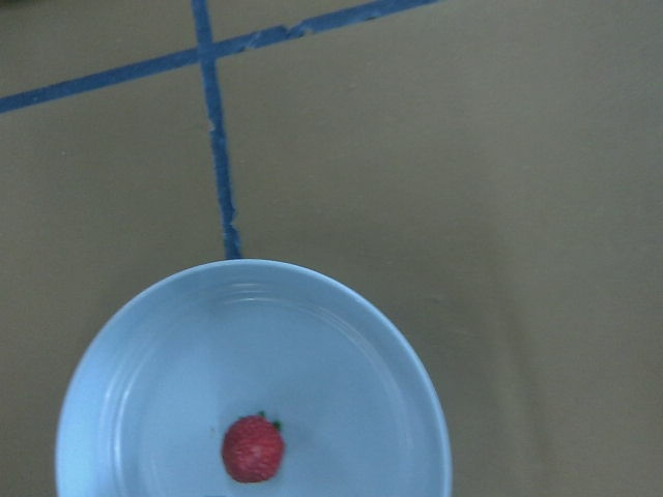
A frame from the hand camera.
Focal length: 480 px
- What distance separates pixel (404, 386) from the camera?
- 0.236m
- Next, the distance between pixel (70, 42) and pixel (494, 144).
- 0.264m
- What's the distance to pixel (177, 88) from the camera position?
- 0.285m
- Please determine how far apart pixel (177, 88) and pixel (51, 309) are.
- 0.152m
